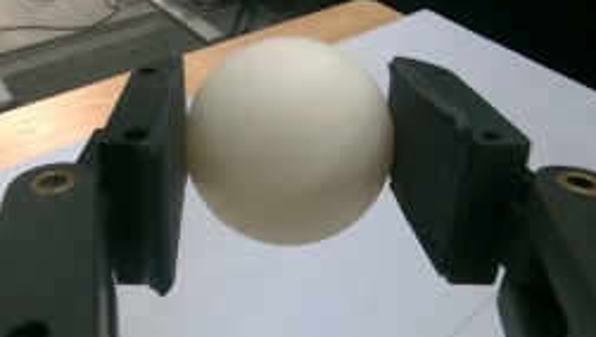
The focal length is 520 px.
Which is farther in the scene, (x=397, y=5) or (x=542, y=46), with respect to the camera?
(x=397, y=5)

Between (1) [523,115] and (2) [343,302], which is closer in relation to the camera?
(2) [343,302]

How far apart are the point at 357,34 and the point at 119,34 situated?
150.9 centimetres

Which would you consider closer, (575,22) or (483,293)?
(483,293)

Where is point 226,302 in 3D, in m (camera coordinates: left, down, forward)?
(0.045, 0.084, 0.324)

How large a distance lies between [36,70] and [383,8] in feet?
4.530

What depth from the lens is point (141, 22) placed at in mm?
2012

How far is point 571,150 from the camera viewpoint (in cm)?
50.2

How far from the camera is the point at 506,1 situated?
1.370 m

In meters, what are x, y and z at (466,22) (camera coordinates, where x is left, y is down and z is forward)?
(-0.479, -0.419, 1.499)

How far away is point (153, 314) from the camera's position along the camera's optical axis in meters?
0.309

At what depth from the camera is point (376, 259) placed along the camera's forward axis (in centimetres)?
36.9

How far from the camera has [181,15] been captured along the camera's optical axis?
204.1cm

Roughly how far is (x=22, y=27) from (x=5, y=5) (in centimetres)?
21.4

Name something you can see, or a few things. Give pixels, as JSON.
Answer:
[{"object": "white ball", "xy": [290, 141]}]

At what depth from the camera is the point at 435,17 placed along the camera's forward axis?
686 millimetres

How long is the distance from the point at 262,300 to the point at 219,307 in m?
0.028

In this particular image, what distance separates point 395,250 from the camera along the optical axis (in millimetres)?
378
